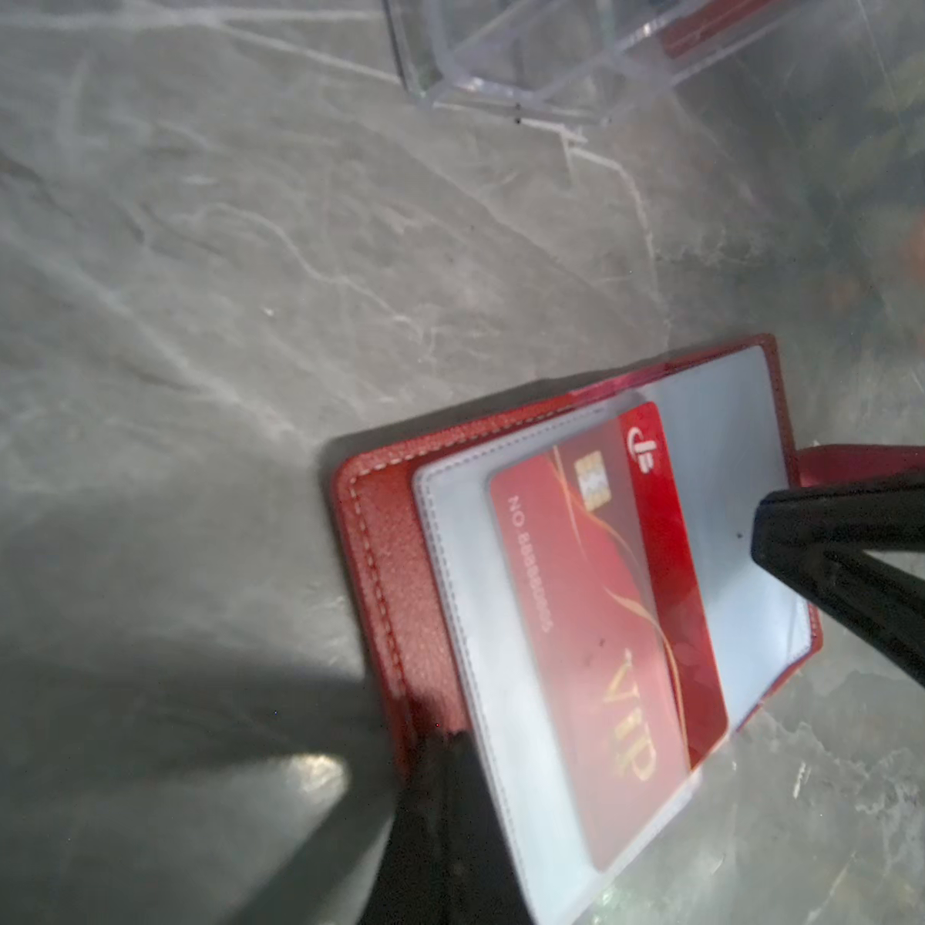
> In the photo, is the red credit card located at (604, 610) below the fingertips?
No.
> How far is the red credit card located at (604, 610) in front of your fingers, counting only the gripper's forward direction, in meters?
I'd say 0.034 m.
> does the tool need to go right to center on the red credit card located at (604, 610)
Yes
